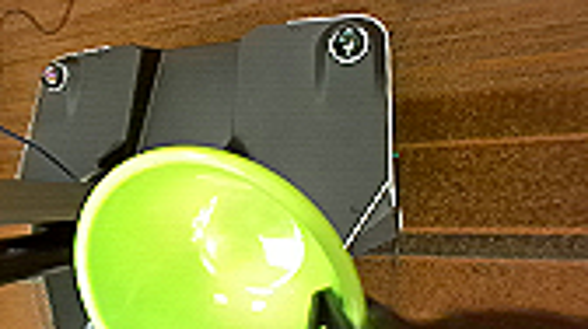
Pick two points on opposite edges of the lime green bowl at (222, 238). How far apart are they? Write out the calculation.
Physical size ≈ 10.1 cm
Edges: (78, 238), (337, 238)
Apparent size = 337 - 78 = 259 px
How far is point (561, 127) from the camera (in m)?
0.610
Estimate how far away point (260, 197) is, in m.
0.151
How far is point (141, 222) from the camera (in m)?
0.140
